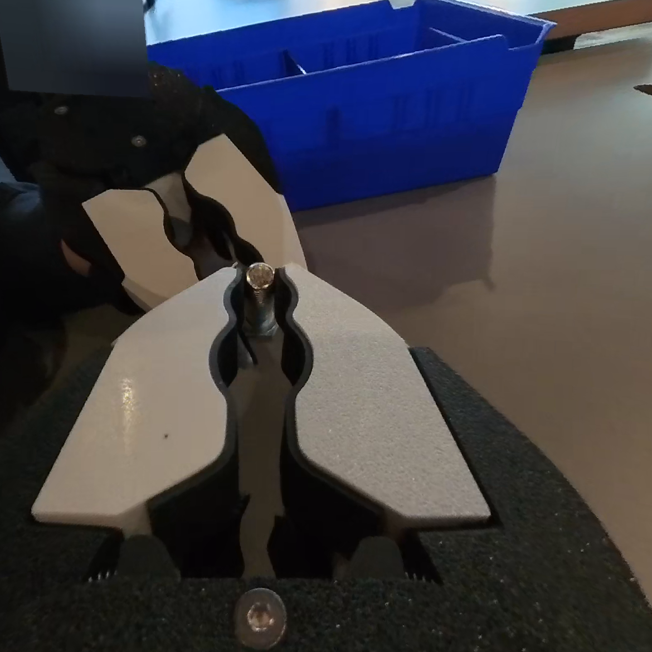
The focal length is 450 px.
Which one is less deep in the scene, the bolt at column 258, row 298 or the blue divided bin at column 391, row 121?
the bolt
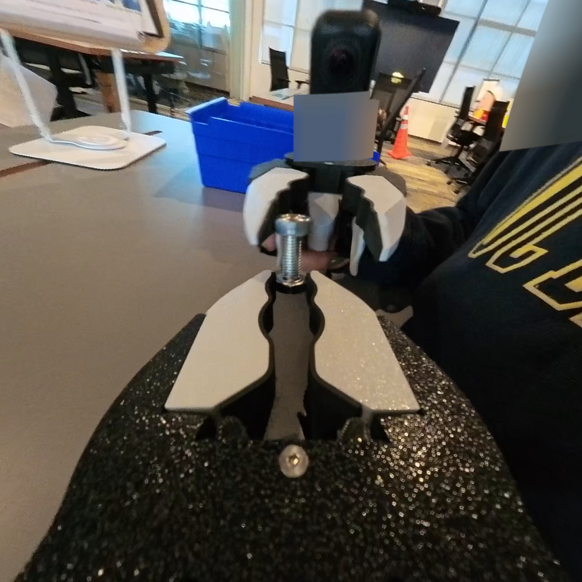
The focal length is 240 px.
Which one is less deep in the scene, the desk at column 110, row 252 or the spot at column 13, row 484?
the spot at column 13, row 484
